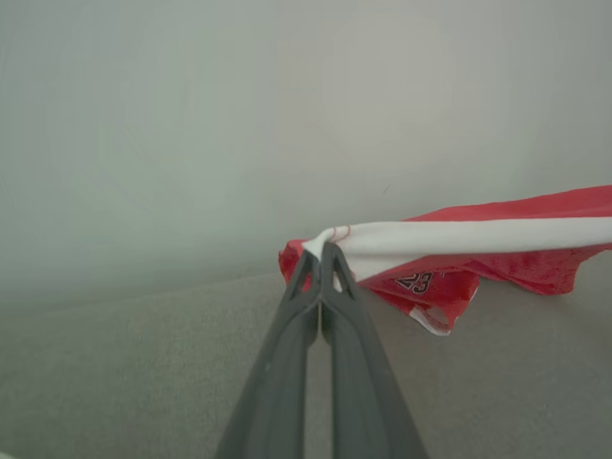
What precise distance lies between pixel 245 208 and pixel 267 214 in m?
0.03

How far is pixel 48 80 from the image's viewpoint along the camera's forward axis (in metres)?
0.24

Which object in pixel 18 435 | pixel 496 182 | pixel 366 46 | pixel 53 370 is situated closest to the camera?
pixel 18 435

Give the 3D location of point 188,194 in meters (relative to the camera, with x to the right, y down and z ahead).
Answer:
(-0.123, -0.036, 0.329)

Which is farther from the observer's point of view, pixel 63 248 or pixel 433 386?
pixel 63 248

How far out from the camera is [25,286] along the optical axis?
1.113 ft

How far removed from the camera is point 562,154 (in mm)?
469

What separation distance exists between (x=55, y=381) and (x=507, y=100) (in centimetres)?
54.2

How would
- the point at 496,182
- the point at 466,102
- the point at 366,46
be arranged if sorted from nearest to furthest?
the point at 366,46
the point at 466,102
the point at 496,182

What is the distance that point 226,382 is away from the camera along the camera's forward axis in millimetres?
237

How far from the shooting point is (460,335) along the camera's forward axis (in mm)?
284

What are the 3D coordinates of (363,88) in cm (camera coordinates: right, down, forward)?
(5.8, -14.5, 31.5)

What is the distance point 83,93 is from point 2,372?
9.09 inches

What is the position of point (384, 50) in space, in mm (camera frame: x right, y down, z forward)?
(77, -176, 299)

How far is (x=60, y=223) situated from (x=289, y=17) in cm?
29.1

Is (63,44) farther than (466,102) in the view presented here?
No

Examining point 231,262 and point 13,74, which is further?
point 231,262

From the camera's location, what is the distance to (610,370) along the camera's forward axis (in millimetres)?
260

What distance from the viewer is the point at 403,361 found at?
0.849ft

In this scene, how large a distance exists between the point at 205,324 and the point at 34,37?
0.850ft

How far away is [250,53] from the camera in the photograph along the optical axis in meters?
0.27

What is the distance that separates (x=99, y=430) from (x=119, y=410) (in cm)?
1.5

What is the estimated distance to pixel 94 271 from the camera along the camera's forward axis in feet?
1.16
